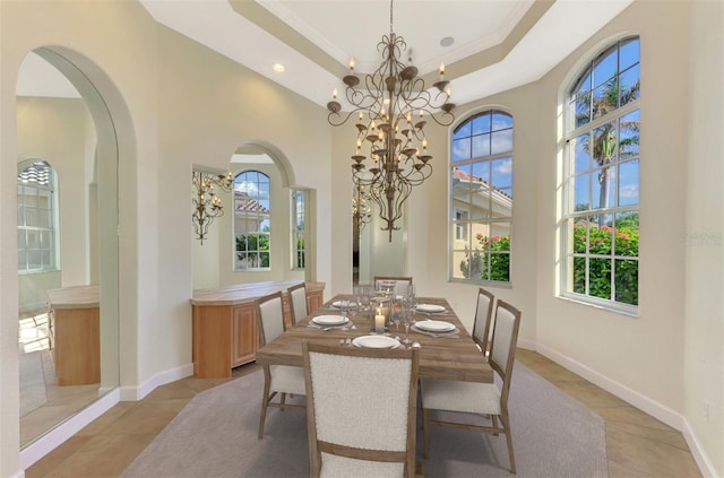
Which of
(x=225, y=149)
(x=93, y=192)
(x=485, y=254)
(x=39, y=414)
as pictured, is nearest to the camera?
(x=39, y=414)

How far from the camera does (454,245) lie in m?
4.71

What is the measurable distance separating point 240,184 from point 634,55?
654cm

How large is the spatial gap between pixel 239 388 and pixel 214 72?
10.3ft

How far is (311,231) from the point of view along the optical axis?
4434 mm

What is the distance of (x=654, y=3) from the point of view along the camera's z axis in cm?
244

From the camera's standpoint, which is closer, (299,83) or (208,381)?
(208,381)

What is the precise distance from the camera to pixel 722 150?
174cm

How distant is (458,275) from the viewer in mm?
4691

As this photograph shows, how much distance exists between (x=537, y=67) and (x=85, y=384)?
212 inches

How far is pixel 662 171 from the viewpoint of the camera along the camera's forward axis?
2.40m

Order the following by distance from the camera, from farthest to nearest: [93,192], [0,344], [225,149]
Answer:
[225,149]
[93,192]
[0,344]

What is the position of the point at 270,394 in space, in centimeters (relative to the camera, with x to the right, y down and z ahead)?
(-69, 119, 238)

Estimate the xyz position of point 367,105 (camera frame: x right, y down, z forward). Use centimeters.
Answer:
(8, -198, 462)

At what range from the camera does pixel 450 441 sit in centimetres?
210

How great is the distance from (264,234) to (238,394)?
447 cm

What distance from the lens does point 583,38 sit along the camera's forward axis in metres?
3.08

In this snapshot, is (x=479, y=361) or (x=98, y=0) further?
(x=98, y=0)

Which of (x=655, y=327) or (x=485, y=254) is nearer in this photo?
(x=655, y=327)

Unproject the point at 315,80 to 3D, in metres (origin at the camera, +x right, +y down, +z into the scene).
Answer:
(-0.58, -1.95, 3.85)

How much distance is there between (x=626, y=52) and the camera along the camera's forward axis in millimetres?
2832

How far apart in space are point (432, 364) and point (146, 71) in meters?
3.28

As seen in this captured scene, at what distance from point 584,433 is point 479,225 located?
282cm
